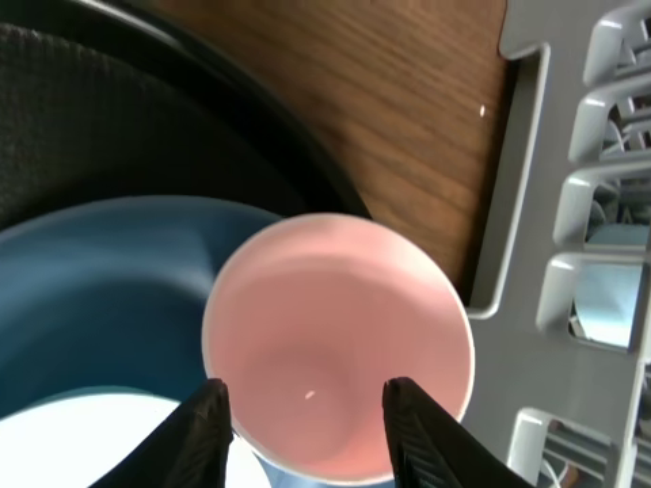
Q1. To reach the round black tray located at (56,103), which vertical direction in the picture must the pink cup located at (337,317) travel?
A) up
B) down
A1. A

Q2. Is the gripper located right or left of the pink cup located at (337,317) in the camera view?
A) left
B) right
A2. A

Q3. Would moving the round black tray located at (56,103) left or right bring it to the horizontal centre of the image?
A) right
B) left
A3. A

